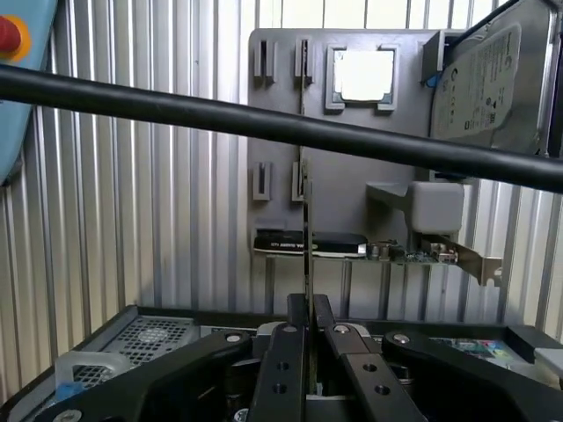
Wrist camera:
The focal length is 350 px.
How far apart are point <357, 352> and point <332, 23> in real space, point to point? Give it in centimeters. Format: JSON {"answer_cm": 31.5}
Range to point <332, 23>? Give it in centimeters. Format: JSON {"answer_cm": 32.2}
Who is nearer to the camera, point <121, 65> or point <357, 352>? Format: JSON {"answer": "point <357, 352>"}
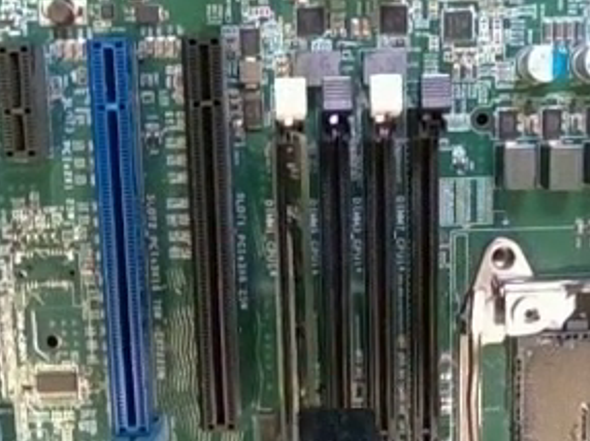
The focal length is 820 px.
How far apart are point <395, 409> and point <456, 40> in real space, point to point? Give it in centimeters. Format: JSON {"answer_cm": 8.8}
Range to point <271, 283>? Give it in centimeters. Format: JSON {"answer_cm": 19.2}
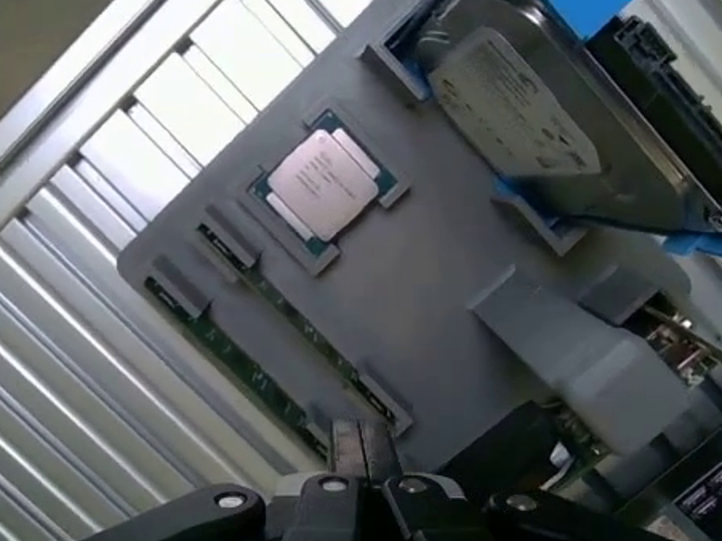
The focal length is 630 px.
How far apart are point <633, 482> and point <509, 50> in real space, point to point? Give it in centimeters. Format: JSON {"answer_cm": 26.8}
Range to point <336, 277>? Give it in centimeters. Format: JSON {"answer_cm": 31.9}
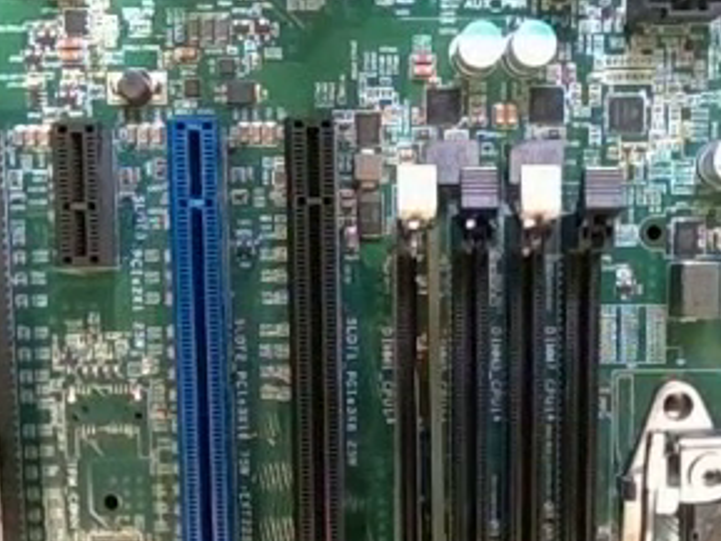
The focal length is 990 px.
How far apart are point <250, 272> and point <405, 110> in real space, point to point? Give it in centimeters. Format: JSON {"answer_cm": 4.1}
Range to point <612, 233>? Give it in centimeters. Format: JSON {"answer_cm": 17.1}
